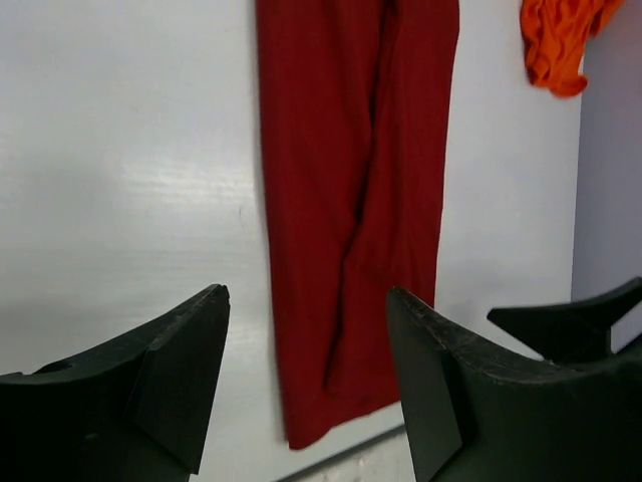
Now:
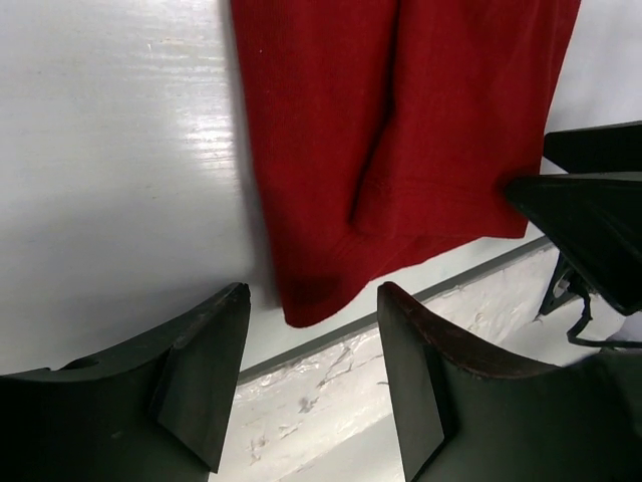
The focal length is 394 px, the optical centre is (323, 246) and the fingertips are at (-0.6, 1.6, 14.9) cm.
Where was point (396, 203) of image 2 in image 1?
[346, 376]
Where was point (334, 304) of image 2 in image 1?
[315, 438]
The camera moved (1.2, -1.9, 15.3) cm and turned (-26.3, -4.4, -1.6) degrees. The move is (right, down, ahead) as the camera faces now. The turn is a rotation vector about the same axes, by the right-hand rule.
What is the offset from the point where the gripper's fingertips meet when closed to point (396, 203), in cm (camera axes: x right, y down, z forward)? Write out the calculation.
In image 1: (346, 376)
Lens distortion: too large to triangulate
Estimated depth ≈ 16.4 cm
Right of the camera = (x − centre x) × depth / focal length = (396 − 323) × 16.4 / 394 = 3.0 cm
Down from the camera = (y − centre y) × depth / focal length = (203 − 246) × 16.4 / 394 = -1.8 cm
From the fingertips = (right, down, depth) − fingertips = (3.0, -1.8, 16.4) − (-0.6, 1.6, 14.9) = (3.6, -3.4, 1.5) cm
If I closed now, would that point be between the fingertips? no
